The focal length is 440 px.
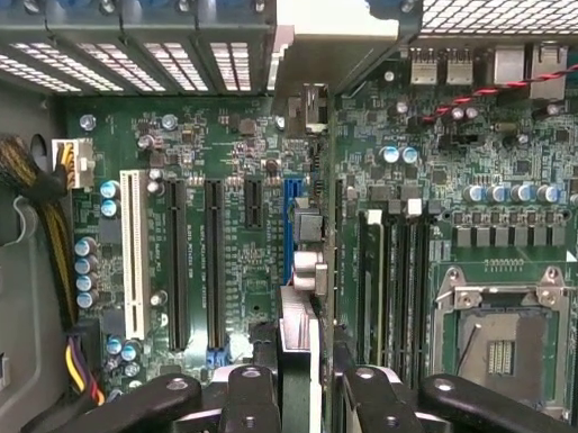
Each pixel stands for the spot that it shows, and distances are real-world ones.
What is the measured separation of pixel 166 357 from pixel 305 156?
130 mm

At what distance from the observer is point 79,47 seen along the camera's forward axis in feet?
0.444

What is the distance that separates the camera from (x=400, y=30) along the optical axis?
4.90 inches

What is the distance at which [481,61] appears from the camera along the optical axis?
21.9 cm

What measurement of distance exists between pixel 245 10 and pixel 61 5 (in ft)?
0.158

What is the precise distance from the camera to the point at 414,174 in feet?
0.781

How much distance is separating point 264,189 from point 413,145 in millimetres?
82

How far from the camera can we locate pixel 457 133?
23.8cm

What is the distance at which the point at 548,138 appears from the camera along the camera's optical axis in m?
0.242

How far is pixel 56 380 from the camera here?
22.1 centimetres

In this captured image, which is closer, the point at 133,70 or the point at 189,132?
the point at 133,70

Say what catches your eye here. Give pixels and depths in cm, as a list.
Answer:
- open CPU socket (499, 345): 25.0 cm
- motherboard (219, 150): 23.0 cm
- gpu (299, 367): 12.3 cm

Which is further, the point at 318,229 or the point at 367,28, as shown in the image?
the point at 318,229

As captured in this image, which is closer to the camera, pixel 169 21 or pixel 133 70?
pixel 169 21

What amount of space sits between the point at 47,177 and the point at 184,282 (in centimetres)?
9.2

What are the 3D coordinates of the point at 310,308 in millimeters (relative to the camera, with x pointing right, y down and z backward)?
(7, 29, -143)

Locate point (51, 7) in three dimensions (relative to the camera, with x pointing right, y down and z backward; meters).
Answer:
(-0.064, -0.056, -0.114)

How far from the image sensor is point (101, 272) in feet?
0.753
